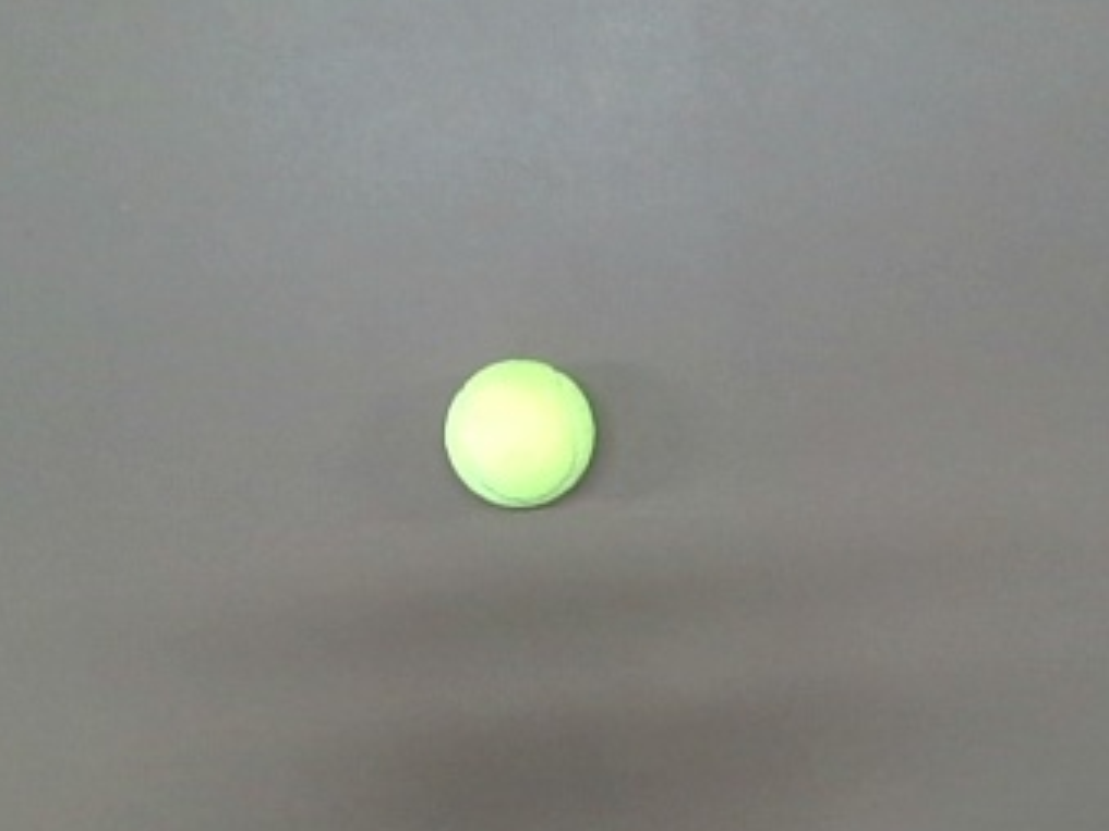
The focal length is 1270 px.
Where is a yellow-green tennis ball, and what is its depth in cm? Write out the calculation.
Pixel: (518, 426)
Opposite edges: (446, 433), (593, 433)
Size in pixels = 593 - 446 = 147 px
Physical size ≈ 6.4 cm
Distance = focal length · physical size / size in pixels = 1270 · 6.4 / 147 = 55.3 cm
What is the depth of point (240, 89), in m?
0.57
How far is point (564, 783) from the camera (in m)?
0.63
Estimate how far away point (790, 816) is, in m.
0.63
